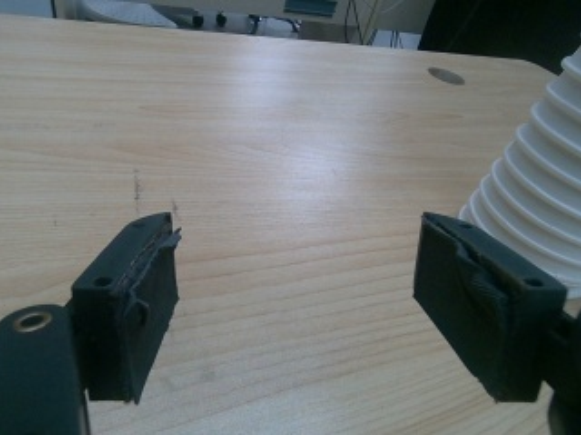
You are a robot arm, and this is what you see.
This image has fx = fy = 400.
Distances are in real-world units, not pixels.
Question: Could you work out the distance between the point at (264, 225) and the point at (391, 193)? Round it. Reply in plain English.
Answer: Somewhere around 0.11 m.

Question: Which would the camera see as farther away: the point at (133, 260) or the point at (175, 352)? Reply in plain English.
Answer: the point at (175, 352)

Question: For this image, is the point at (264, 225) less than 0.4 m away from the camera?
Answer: Yes

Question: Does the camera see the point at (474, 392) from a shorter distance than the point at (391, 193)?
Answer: Yes

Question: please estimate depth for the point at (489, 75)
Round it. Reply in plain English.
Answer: Close to 0.57 m.

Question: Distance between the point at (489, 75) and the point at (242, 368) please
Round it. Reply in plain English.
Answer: roughly 0.57 m

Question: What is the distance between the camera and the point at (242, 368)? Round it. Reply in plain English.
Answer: Close to 0.17 m.

